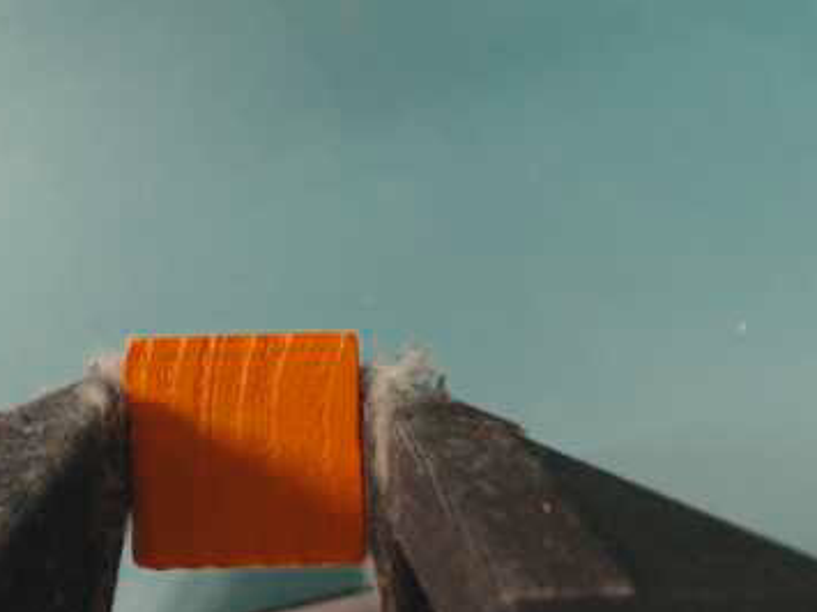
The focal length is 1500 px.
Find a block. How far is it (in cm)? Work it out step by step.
Pixel: (245, 422)
Edge pixels: (241, 337), (248, 565)
Size in pixels = √((248 − 241)² + (565 − 337)²) = 228 px
Actual size ≈ 2.4 cm
Distance = focal length × actual size / size in pixels = 1500 × 2.4 / 228 = 15.8 cm
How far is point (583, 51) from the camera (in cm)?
31.8
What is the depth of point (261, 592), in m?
0.326
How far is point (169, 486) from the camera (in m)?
0.154
